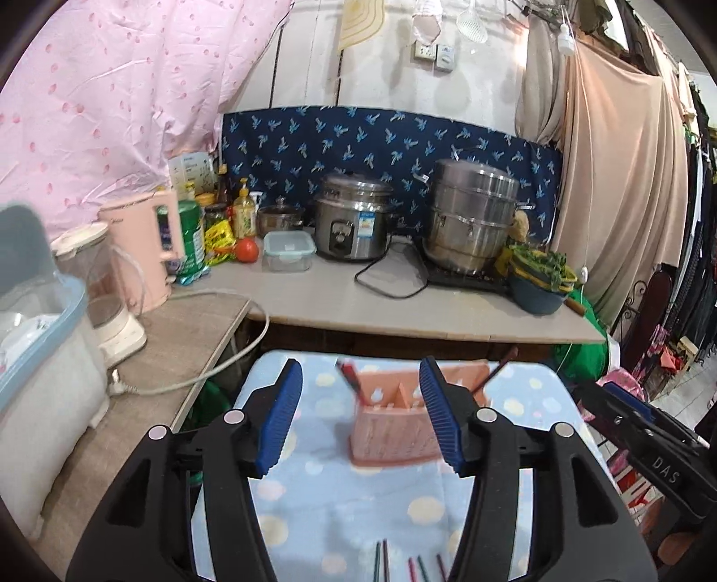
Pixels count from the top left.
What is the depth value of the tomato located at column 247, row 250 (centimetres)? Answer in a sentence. In this image, the depth of the tomato located at column 247, row 250 is roughly 77.0 cm.
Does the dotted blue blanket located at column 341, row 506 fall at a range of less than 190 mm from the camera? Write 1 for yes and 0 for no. 0
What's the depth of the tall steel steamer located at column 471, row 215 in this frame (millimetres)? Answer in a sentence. From where the picture was taken, the tall steel steamer located at column 471, row 215 is about 689 mm away.
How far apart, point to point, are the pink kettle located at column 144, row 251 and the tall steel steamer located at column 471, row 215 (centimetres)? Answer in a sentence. Going straight from the pink kettle located at column 144, row 251 to the tall steel steamer located at column 471, row 215 covers 79.7 cm.
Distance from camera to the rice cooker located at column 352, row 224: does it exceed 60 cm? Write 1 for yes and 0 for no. 1
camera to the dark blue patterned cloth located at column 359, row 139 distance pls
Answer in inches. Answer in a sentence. The range from the camera to the dark blue patterned cloth located at column 359, row 139 is 36.2 in.
